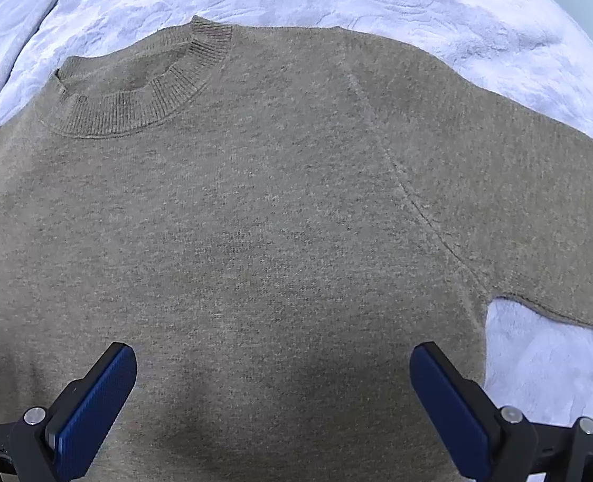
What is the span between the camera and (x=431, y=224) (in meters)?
0.169

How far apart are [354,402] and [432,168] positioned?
137 mm

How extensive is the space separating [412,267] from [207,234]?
0.372ft

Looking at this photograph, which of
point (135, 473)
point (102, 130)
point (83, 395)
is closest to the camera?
point (83, 395)

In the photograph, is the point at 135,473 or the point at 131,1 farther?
the point at 131,1

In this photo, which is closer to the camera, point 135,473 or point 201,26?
point 135,473

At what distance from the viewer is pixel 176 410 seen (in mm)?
146

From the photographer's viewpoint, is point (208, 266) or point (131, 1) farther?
point (131, 1)

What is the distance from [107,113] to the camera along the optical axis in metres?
0.184

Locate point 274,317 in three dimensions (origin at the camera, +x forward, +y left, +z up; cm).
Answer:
(16.5, 1.1, -3.9)

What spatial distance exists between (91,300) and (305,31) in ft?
0.736

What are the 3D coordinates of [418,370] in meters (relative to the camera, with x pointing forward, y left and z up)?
(0.104, -0.045, -0.046)

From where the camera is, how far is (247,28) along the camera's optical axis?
0.192m

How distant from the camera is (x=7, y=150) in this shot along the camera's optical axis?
0.586 feet

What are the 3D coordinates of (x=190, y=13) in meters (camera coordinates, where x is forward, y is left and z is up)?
(0.206, 0.082, 0.187)

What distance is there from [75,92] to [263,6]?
0.159 metres

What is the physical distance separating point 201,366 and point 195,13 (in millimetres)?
257

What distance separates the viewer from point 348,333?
16.1 centimetres

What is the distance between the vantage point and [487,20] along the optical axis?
19.3 cm

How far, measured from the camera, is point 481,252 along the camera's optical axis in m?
0.162

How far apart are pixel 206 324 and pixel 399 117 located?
0.169 meters

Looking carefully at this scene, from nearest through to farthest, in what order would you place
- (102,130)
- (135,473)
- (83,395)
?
1. (83,395)
2. (135,473)
3. (102,130)

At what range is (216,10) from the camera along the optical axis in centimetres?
20.4
